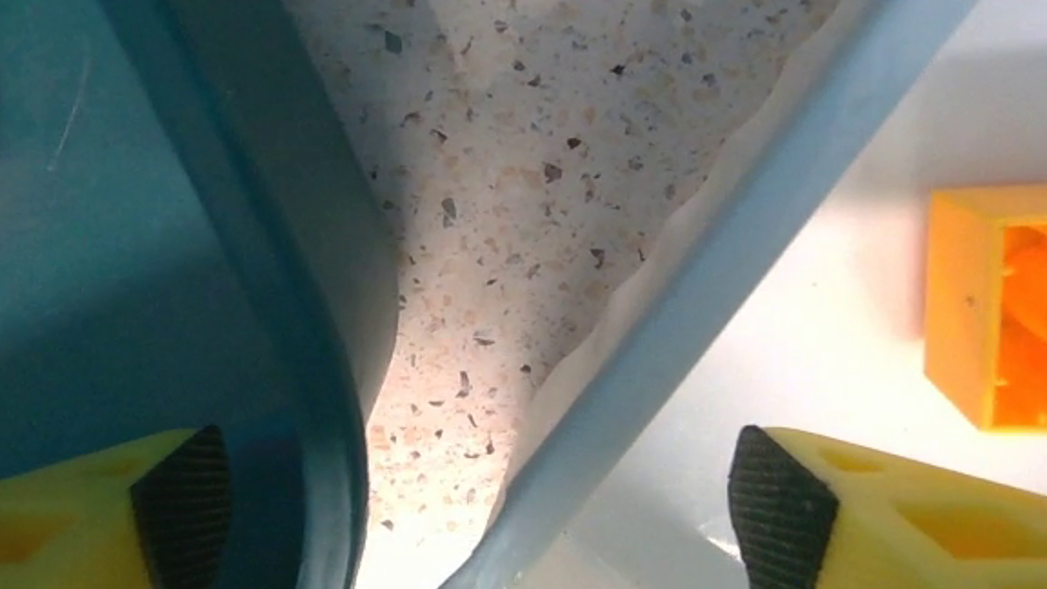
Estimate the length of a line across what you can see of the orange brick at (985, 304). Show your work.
Actual size ≈ 3.7 cm
Endpoints: (985, 186), (985, 429)
Size in the image = 429 - 186 = 243 px
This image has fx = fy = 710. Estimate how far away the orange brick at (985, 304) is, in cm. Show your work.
Distance = focal length · actual size / size in the image = 710 · 3.7 / 243 = 10.8 cm
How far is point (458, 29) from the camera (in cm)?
12.3
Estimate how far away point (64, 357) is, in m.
0.148
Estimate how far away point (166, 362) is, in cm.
14.4
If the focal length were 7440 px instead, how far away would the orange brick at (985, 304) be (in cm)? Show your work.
Distance = focal length · actual size / size in the image = 7440 · 3.7 / 243 = 113.3 cm
